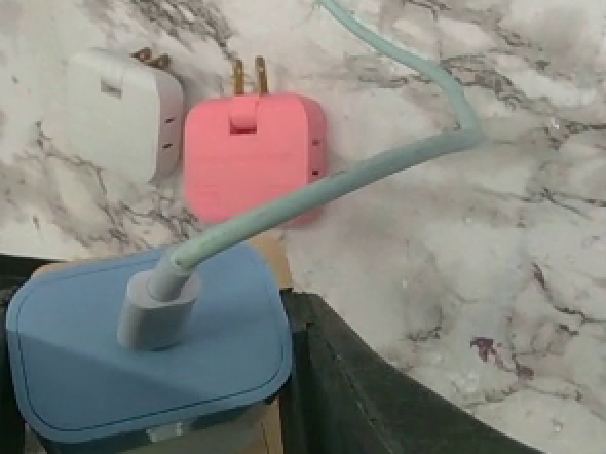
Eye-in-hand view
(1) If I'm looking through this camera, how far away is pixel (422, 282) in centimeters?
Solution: That's 33.2 cm.
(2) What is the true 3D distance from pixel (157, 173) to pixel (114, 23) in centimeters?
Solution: Close to 9.1 cm.
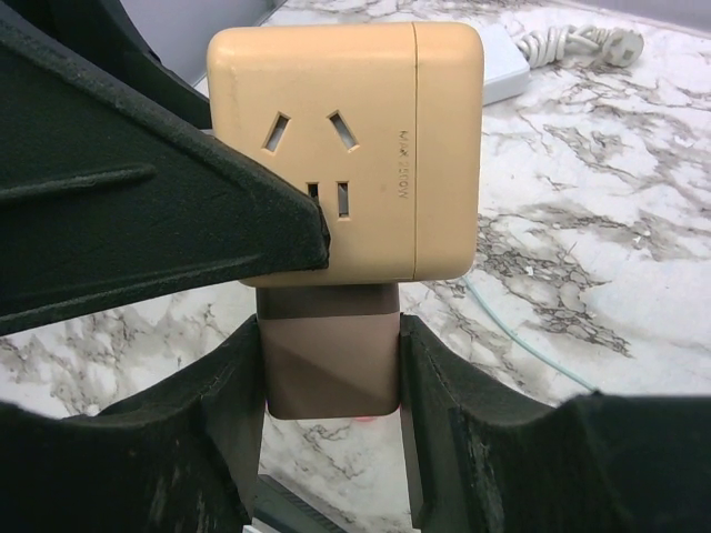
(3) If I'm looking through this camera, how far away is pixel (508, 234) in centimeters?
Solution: That's 36.3 cm.
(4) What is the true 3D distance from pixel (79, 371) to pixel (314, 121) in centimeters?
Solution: Close to 41.1 cm.
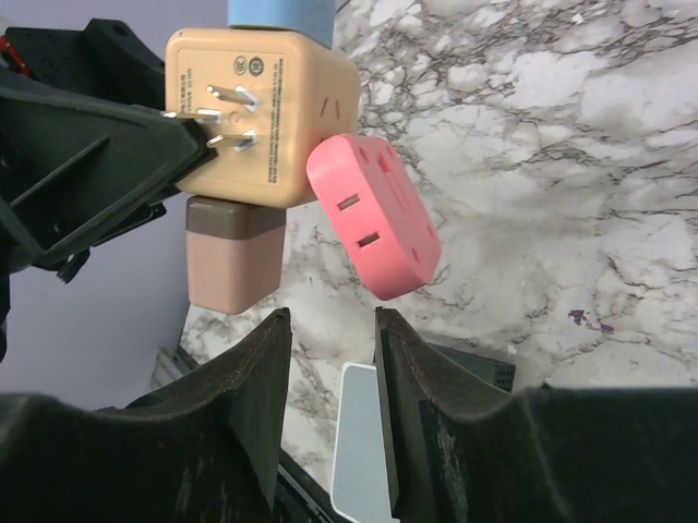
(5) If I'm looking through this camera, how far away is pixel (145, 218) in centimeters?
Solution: That's 21.0 cm.
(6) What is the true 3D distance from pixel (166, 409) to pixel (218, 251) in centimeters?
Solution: Close to 9.8 cm.
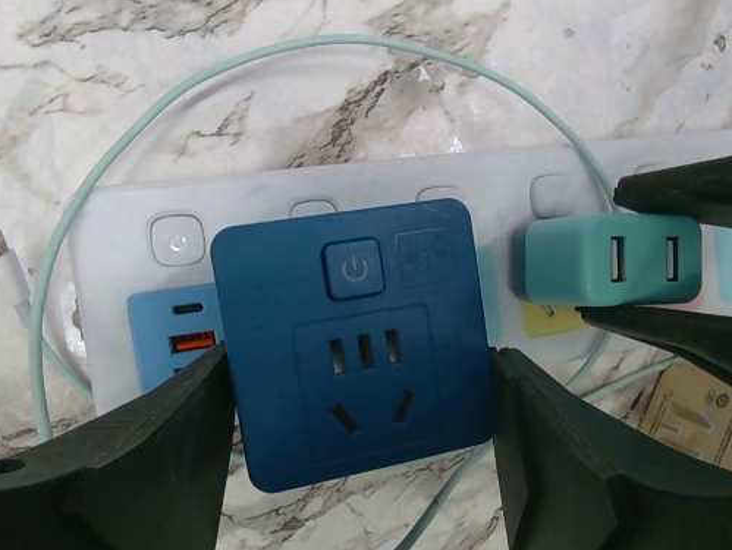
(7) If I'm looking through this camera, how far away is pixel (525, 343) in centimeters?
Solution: That's 19.9 cm.
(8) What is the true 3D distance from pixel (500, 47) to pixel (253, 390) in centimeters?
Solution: Close to 17.3 cm.
